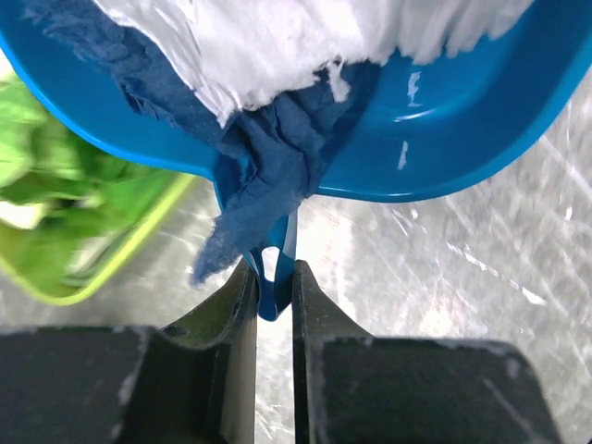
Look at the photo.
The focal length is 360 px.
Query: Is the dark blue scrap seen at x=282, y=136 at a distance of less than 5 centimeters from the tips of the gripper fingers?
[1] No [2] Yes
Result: 1
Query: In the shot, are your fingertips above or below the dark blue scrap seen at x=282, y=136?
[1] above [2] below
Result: 2
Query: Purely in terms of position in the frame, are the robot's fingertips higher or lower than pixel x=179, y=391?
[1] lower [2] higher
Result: 2
